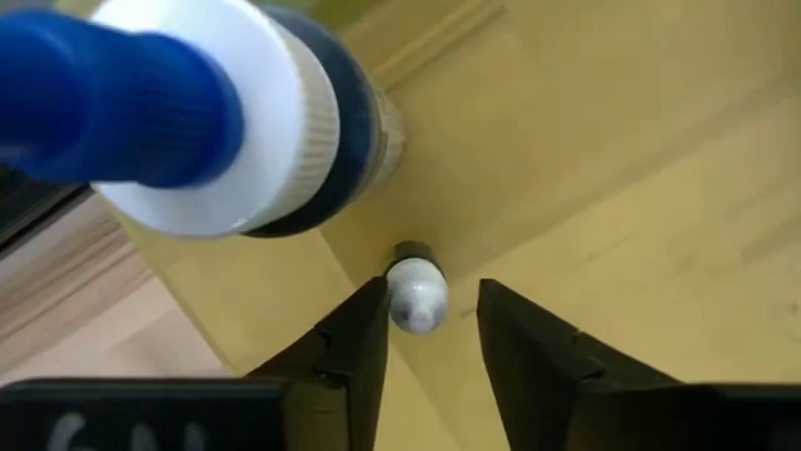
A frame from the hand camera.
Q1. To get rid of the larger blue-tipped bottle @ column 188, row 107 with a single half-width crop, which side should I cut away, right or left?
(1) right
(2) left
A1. (2) left

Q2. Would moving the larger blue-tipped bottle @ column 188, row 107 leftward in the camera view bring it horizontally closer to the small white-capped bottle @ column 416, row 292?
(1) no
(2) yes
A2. (1) no

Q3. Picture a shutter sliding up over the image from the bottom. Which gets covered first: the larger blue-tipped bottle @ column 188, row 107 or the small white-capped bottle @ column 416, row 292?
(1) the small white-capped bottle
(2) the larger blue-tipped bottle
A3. (1) the small white-capped bottle

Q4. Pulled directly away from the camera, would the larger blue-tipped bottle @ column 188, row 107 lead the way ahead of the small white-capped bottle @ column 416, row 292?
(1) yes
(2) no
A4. (2) no

